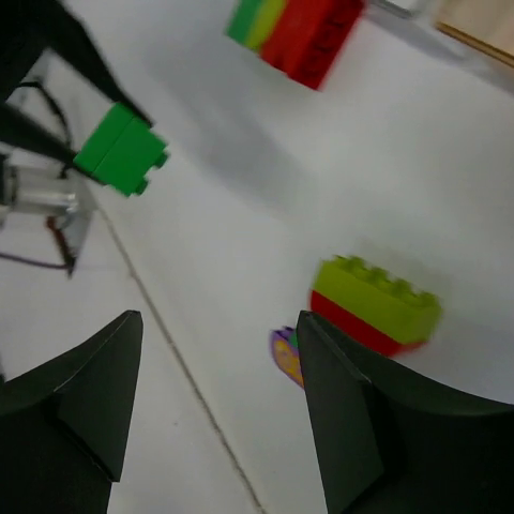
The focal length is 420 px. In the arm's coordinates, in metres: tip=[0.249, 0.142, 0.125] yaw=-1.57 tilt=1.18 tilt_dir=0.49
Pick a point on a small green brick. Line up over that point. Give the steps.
Small green brick: pixel (405, 315)
Going straight down, the gripper lands at: (377, 315)
Offset right in the picture: about 0.015 m
Offset up in the picture: about 0.001 m
Picture right, in the arm's axes = (cos(yaw), sin(yaw)) = (cos(-1.57), sin(-1.57)) = (0.001, -1.000)
Picture up, in the arm's axes = (-sin(yaw), cos(yaw)) = (1.000, 0.001)
Move = offset right * picture right + offset up * picture up = 0.015 * (0.001, -1.000) + 0.001 * (1.000, 0.001) = (0.001, -0.015) m
Target = tip + move = (0.249, 0.142) + (0.001, -0.015) = (0.250, 0.127) m
Length of the move = sqrt(0.001^2 + (-0.015)^2) = 0.015 m
Lined up already (within 0.02 m)? 0.015 < 0.02, so yes
